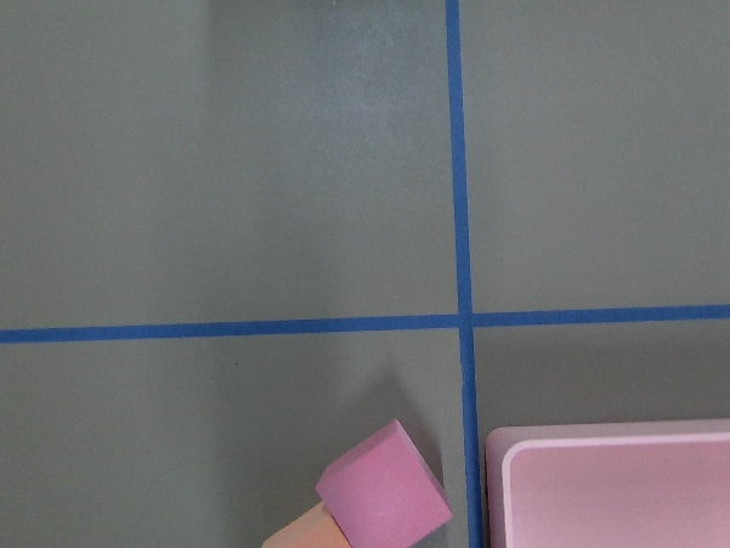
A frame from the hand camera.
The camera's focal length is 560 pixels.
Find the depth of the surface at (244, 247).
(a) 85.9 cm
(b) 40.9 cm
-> b
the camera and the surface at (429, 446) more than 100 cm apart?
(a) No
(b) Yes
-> a
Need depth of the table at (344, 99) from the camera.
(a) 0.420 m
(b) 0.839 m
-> a
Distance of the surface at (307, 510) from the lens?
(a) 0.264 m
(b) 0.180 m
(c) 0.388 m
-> c
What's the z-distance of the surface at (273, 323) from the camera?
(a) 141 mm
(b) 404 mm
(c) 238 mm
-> b
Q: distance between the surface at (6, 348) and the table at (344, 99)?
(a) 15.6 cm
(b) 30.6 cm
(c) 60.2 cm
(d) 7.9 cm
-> b
